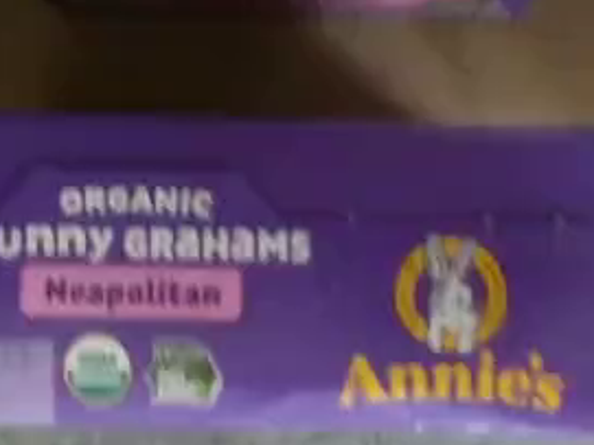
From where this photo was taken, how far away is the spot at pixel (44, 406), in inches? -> 7.5 inches
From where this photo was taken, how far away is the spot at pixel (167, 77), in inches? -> 15.6 inches
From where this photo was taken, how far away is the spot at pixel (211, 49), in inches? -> 15.6 inches
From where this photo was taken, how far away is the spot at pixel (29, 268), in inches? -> 7.4 inches
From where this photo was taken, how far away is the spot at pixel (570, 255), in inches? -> 7.3 inches
